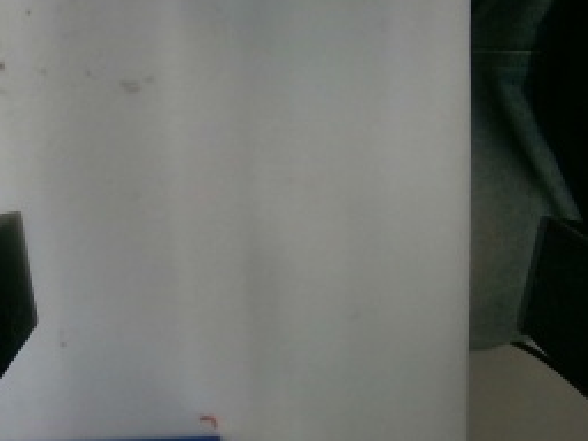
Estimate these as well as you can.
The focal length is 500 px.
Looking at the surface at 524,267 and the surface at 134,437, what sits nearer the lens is the surface at 134,437.
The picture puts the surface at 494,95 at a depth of 35.9 cm.
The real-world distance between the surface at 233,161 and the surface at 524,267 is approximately 23.6 cm.
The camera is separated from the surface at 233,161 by 24.8 cm.
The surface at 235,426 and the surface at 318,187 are 14.5 cm apart.
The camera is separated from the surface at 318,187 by 25.5 cm.
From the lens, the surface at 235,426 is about 28.5 cm away.
